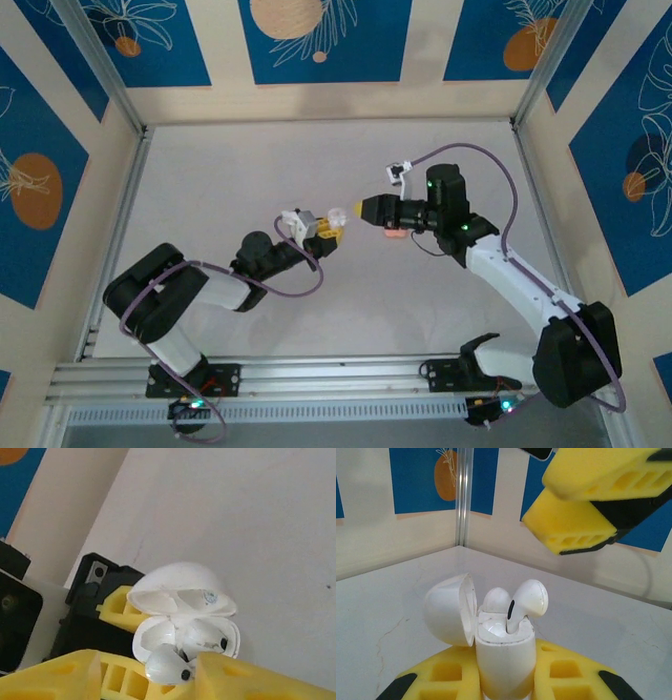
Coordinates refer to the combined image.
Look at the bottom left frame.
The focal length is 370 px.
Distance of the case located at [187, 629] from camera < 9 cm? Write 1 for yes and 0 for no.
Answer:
0
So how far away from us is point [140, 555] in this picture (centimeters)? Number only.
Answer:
54.6
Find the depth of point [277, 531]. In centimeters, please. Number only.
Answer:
36.8
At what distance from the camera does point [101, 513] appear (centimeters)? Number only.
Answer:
70.1
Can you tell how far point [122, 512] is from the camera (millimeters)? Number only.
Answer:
631
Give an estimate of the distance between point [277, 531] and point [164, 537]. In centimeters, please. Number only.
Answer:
18.4
